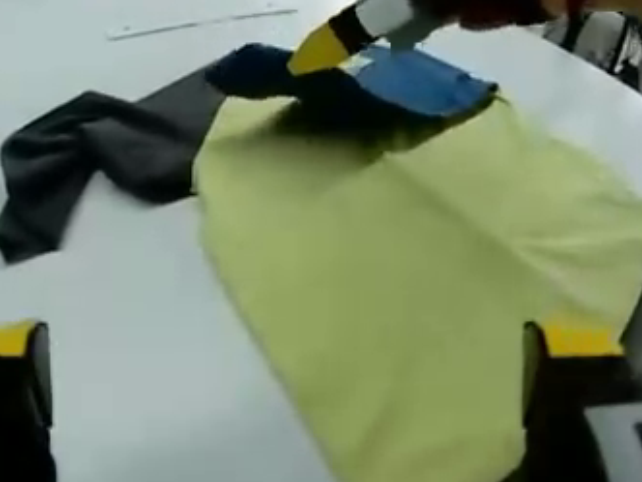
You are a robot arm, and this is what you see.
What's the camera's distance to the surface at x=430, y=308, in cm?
The surface at x=430, y=308 sits about 22.2 cm away.
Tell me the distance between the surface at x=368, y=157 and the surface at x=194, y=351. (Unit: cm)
Roughly 19.4 cm.
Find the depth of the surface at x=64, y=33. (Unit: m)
The camera is 0.443 m from the surface at x=64, y=33.
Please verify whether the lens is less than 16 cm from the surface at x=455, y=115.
no
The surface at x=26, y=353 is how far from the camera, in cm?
I'd say 7.6 cm.
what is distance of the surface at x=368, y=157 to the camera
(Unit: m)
It's about 0.308 m away.
